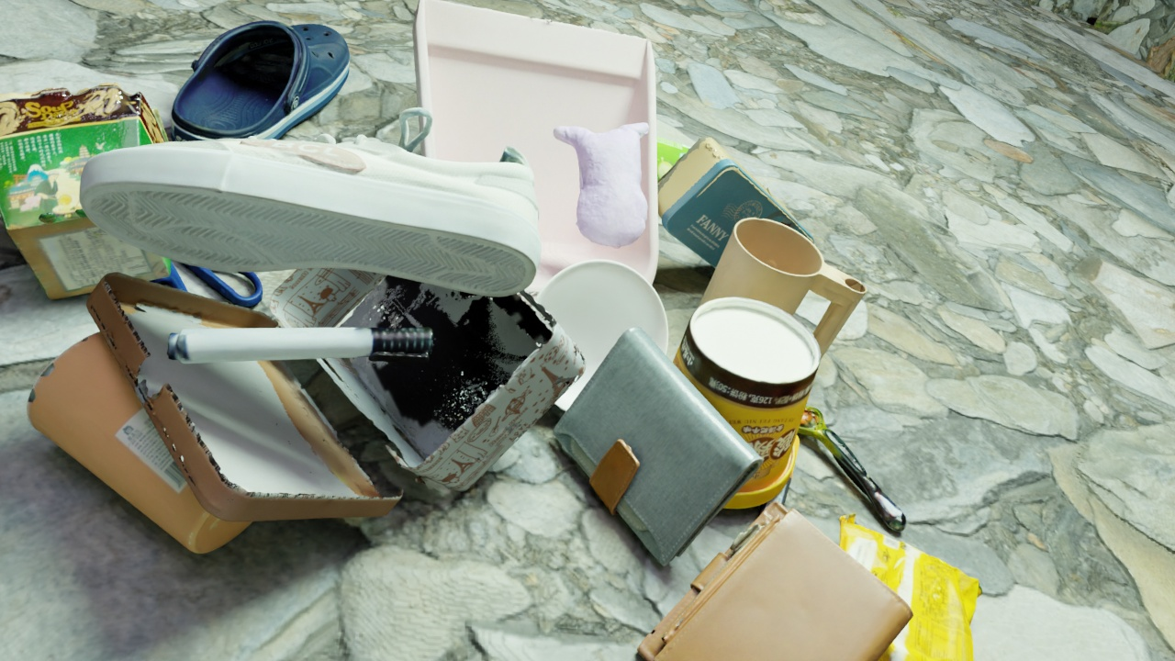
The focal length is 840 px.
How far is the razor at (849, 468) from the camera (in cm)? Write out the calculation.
Opposite edges: (803, 416), (905, 526)
Real size across the view ≈ 12.1 cm
Size in pixels = √((905 - 803)² + (526 - 416)²) = 150 px
Distance = focal length · real size / size in pixels = 840 · 12.1 / 150 = 67.8 cm
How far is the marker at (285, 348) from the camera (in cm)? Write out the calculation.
Opposite edges: (167, 344), (434, 344)
Real size across the view ≈ 13.8 cm
Size in pixels = 434 - 167 = 267 px
Distance = focal length · real size / size in pixels = 840 · 13.8 / 267 = 43.4 cm
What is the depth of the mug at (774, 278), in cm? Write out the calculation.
Opposite edges: (721, 253), (854, 310)
Real size across the view ≈ 12.9 cm
Size in pixels = √((854 - 721)² + (310 - 253)²) = 145 px
Distance = focal length · real size / size in pixels = 840 · 12.9 / 145 = 74.7 cm
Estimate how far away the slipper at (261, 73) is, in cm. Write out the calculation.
Opposite edges: (184, 83), (345, 81)
Real size across the view ≈ 15.4 cm
Size in pixels = √((345 - 184)² + (83 - 81)²) = 161 px
Distance = focal length · real size / size in pixels = 840 · 15.4 / 161 = 80.3 cm
